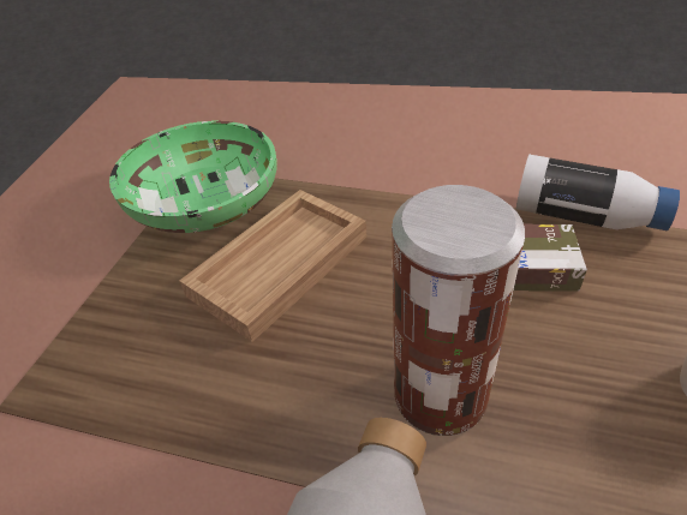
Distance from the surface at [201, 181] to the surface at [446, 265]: 0.313 metres
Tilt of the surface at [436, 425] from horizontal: 90°
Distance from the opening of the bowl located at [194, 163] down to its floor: 0.031 metres
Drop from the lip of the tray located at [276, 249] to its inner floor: 0.009 metres
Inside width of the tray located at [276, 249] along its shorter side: 0.050 metres
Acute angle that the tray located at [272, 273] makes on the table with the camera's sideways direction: 51°
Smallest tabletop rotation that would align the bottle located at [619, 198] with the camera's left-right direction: 24°
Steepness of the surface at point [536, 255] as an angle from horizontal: 0°
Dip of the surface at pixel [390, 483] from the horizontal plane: 39°
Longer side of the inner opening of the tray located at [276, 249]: 0.104 metres
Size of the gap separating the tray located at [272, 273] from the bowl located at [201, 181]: 0.011 metres
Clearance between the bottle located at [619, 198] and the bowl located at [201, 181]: 0.186 metres
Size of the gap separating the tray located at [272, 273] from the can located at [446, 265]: 0.091 metres
